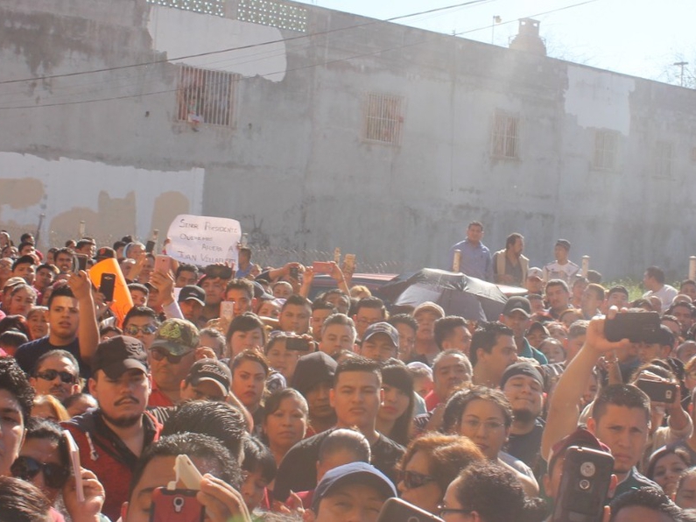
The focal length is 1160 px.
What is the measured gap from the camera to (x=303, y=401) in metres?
6.27

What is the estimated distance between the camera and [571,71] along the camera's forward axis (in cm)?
2937

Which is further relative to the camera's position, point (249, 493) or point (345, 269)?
point (345, 269)

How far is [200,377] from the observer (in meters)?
6.01

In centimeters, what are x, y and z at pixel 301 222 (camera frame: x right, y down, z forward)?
(-102, -86, 2558)

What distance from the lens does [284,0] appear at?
24.9 metres

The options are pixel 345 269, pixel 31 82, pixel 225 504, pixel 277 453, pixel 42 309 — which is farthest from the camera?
pixel 31 82

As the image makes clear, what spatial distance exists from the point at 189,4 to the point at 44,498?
21.5 meters

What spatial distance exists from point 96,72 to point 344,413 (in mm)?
17860

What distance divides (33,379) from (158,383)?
88 centimetres

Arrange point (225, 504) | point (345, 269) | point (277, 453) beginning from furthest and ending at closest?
point (345, 269) > point (277, 453) > point (225, 504)

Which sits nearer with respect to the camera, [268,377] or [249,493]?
[249,493]

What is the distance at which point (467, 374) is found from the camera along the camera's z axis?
7.43 meters

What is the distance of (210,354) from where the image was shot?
720cm

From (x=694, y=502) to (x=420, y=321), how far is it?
4364 millimetres

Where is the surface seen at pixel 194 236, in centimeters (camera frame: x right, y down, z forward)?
(-185, -30, 1398)

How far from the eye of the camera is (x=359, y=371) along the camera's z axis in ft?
20.7

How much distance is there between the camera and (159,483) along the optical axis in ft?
14.3

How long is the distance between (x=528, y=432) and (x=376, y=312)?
3.49 metres

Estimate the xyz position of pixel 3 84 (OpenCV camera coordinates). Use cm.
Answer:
(-655, -335, 2198)

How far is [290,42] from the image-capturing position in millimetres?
24825

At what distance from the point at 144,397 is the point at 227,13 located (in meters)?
19.7

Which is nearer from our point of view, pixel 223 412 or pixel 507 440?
pixel 223 412
